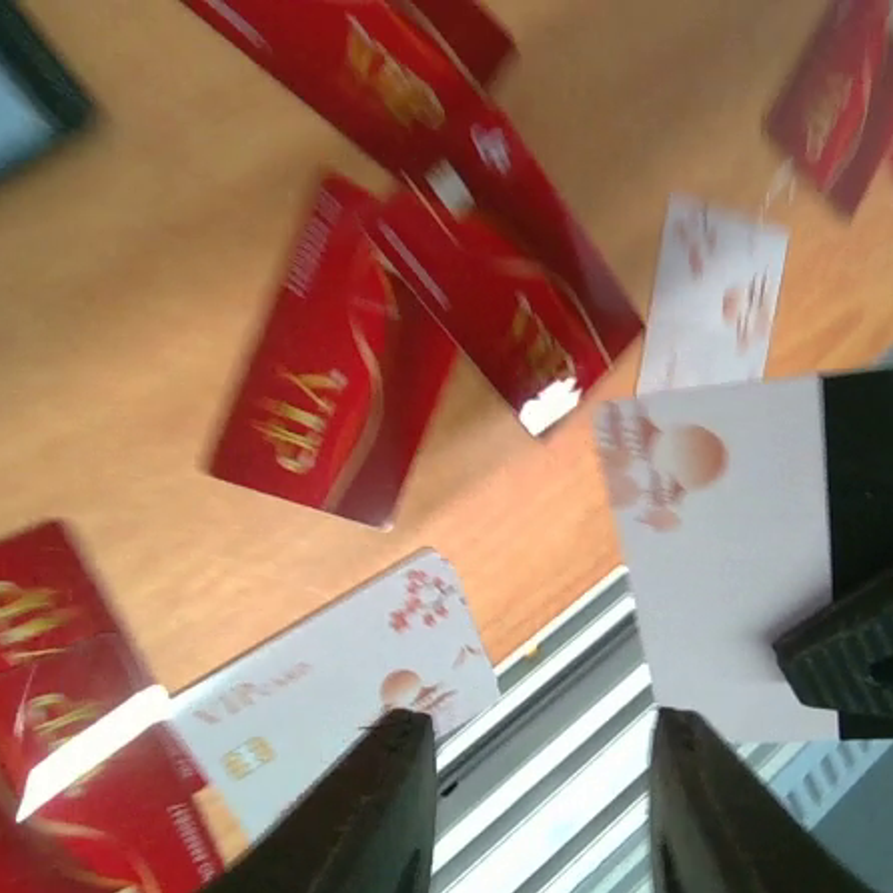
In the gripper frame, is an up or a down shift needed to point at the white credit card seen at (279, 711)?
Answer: Shift down.
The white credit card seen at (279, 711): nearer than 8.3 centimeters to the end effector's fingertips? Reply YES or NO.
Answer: NO.
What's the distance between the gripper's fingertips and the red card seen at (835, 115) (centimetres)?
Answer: I estimate 26.7 centimeters.
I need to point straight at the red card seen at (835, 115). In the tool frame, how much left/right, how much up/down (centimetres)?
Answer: Go 10.2 centimeters right and 6.6 centimeters up.
